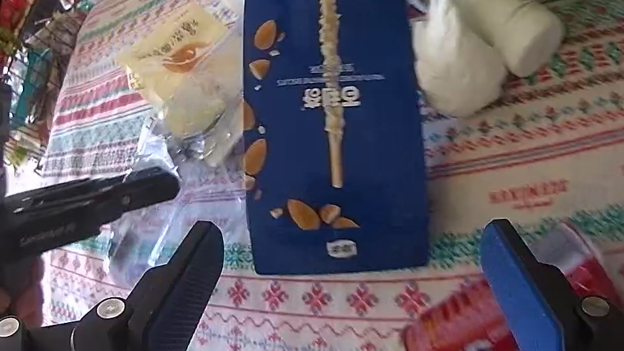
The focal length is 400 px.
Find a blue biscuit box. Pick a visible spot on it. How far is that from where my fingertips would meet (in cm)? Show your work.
Where the fingertips would meet: at (356, 230), depth ≈ 12.9 cm
Blue biscuit box: at (334, 135), depth ≈ 19.5 cm
Forward = object depth − fingertip depth = 19.5 − 12.9 = 6.6 cm
Right of the fingertips ≈ -1.0 cm
Down from the fingertips ≈ -2.9 cm
Total distance = √(forward² + right² + down²) = √(6.6² + (-1.0)² + (-2.9)²) = 7.3 cm
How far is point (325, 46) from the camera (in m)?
0.206
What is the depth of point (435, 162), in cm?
21.6
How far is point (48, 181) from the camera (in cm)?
40.5
